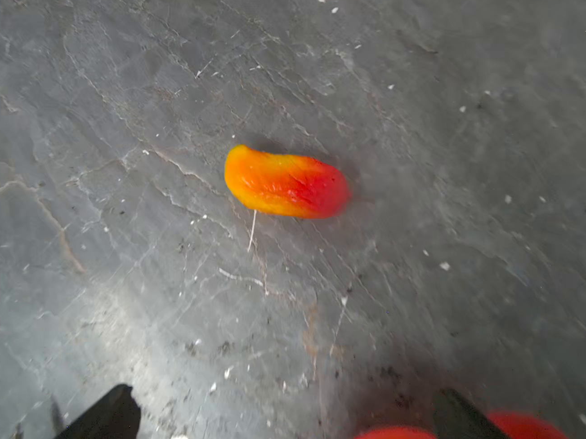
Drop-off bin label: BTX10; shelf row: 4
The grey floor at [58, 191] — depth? 21.8cm
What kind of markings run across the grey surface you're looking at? It has thin, pale, vein-like lines and scattered light specks.
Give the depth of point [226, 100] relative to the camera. 23.0cm
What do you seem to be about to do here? Pick up a small object
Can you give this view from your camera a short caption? Small orange-red object on a grey surface
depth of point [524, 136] 23.7cm
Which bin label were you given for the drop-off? The drop-off bin label is BTX10.
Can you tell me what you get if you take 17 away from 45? Taking 17 away from 45 leaves 28.
